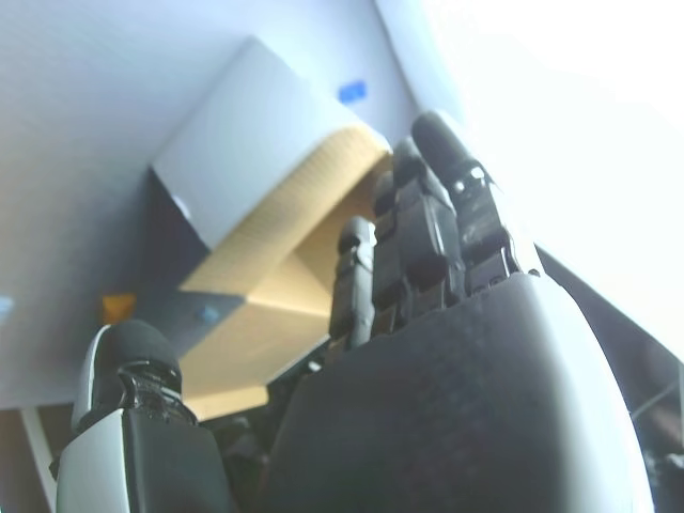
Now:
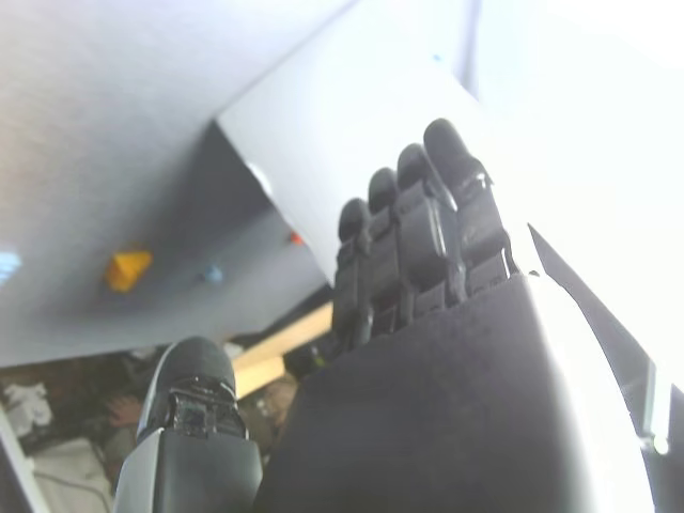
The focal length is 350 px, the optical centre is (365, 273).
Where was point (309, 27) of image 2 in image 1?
[213, 80]
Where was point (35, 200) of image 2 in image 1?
[15, 249]
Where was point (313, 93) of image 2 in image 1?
[220, 130]
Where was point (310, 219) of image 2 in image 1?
[216, 233]
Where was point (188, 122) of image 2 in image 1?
[130, 173]
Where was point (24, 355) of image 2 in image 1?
[41, 395]
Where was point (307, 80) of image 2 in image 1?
[215, 121]
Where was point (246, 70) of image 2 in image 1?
[167, 123]
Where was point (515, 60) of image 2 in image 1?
[436, 74]
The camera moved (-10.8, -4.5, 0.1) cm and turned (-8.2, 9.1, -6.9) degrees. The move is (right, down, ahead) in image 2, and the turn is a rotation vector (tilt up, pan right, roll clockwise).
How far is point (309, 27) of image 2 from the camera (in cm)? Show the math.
Same point in image 1: (213, 80)
Lens distortion: small
Without the rotation = (213, 80) rotated by (8.2, -9.1, 6.9) degrees = (154, -38)
Parallax in x = 154 − 309 = -155 px
Pixels from centre = 154 − 365 = -211 px
Depth = (focal length × move right − pixels from centre × move ahead) ÷ parallax = (350 × (-10.8) − (-211) × 0.1) ÷ (-155) = (-3780 − (-21.1)) ÷ (-155) = -3758.9 ÷ (-155) = 24.3 cm
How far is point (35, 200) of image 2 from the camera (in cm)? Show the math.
Same point in image 1: (15, 249)
Lens distortion: too large to triangulate
Depth by eye ≈ 22.7 cm
